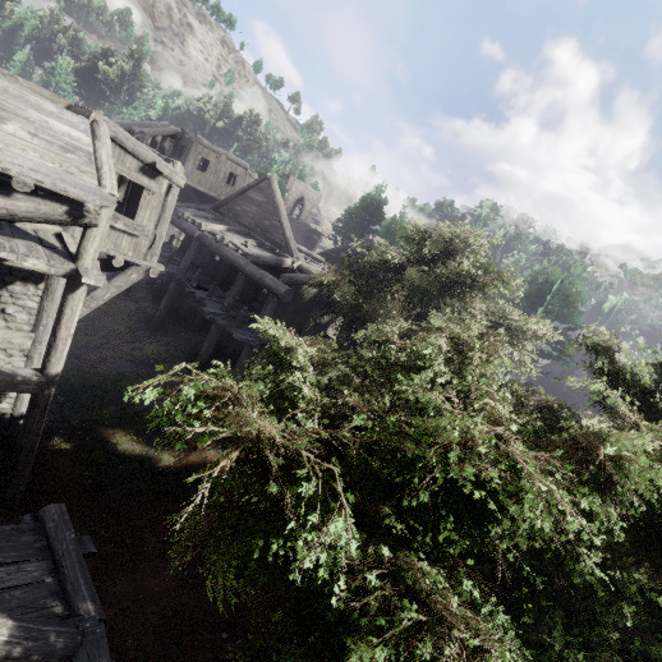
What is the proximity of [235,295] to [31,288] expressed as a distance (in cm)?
765

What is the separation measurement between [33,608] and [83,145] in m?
8.58

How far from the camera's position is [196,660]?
8002mm

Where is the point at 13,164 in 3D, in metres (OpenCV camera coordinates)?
(-5.63, -2.96, 7.14)

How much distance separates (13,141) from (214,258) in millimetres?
14537

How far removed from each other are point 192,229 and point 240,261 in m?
4.40

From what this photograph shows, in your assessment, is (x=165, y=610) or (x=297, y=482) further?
(x=165, y=610)

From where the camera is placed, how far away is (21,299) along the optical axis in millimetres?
10187

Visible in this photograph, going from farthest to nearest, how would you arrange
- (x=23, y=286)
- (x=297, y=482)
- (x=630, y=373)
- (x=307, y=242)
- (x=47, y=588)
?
(x=307, y=242), (x=23, y=286), (x=630, y=373), (x=47, y=588), (x=297, y=482)

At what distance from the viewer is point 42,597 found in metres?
5.33

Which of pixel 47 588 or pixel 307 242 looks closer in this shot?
pixel 47 588

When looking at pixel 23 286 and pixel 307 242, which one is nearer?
pixel 23 286

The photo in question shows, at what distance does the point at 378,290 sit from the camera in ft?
44.9

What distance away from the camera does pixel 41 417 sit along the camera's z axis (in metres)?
9.47

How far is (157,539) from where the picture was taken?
33.8 ft

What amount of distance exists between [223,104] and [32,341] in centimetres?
8125

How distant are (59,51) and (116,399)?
76063mm

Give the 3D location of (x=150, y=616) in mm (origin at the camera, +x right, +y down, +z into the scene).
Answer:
(-3820, 6003, 8552)

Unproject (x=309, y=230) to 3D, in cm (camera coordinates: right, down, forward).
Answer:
(-279, -1296, 5254)

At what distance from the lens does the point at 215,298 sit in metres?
18.4

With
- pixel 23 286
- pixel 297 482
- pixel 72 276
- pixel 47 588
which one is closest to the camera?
pixel 297 482

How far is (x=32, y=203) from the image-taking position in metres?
7.63

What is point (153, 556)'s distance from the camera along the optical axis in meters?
9.86
